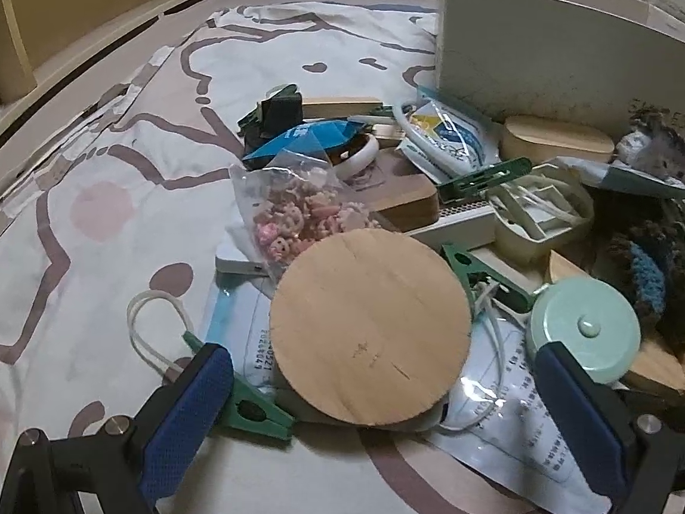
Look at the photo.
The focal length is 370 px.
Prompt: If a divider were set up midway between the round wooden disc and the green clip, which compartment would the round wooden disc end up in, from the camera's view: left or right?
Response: right

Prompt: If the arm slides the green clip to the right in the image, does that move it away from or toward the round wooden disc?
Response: toward

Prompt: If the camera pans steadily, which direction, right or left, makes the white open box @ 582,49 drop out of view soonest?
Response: left

